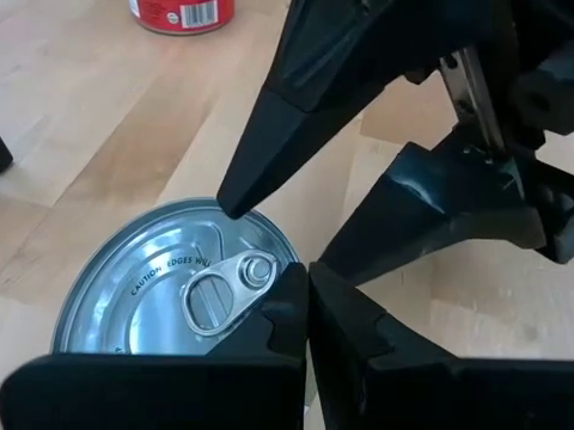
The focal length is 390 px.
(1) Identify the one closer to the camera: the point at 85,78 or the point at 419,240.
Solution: The point at 419,240
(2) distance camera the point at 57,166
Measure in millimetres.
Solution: 203 mm
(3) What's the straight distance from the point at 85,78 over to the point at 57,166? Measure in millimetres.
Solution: 82 mm
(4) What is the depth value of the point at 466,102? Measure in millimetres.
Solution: 128 mm
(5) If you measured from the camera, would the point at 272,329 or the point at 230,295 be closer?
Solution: The point at 272,329
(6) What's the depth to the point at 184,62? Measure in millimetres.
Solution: 273 mm
